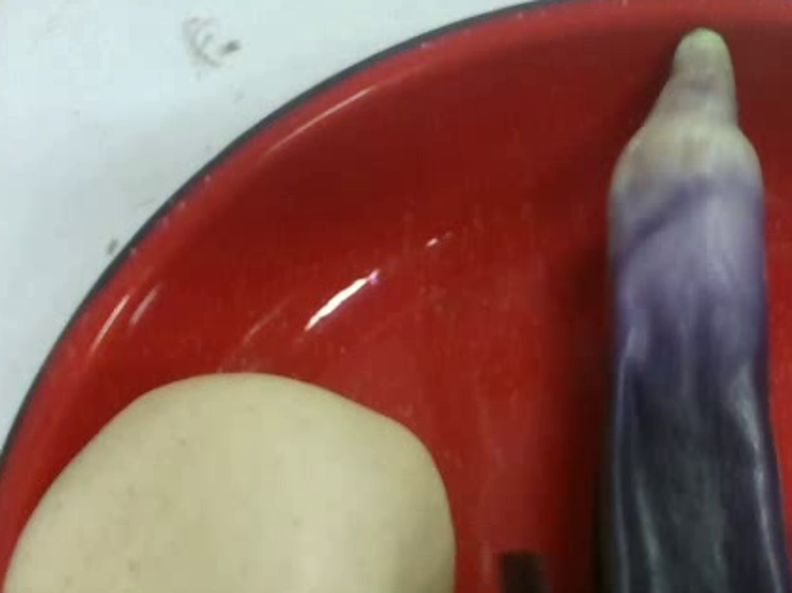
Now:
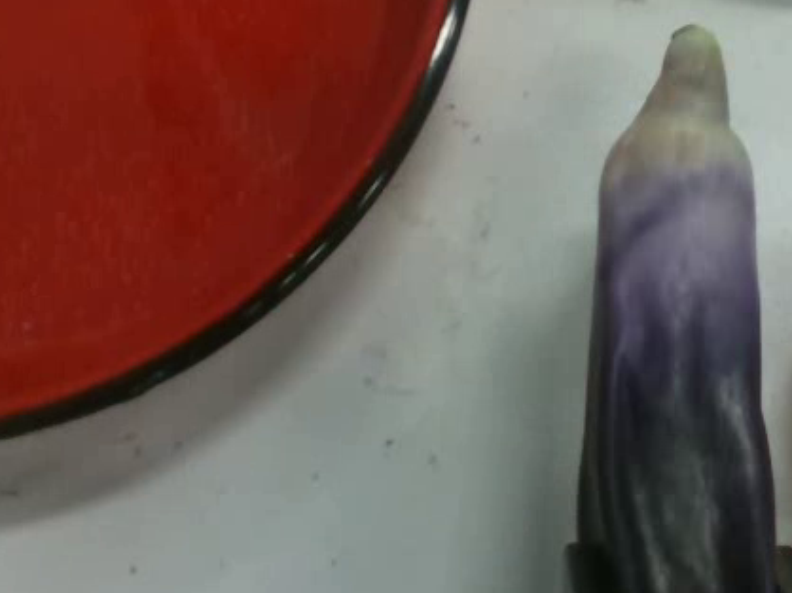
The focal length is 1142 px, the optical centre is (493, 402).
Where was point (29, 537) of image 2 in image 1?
out of view
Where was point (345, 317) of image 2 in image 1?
out of view
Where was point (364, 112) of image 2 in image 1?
out of view
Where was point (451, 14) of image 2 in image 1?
out of view
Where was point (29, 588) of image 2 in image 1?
out of view
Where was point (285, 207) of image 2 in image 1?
out of view
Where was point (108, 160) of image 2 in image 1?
out of view
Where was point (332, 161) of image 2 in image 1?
out of view
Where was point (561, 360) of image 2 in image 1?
out of view
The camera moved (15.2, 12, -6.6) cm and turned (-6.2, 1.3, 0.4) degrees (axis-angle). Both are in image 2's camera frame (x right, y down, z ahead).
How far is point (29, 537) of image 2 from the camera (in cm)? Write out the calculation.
Same point in image 1: out of view, so can't triangulate
Depth by eye ≈ 26.8 cm
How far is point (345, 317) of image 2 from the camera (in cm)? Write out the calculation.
Same point in image 1: out of view, so can't triangulate
Depth by eye ≈ 26.9 cm
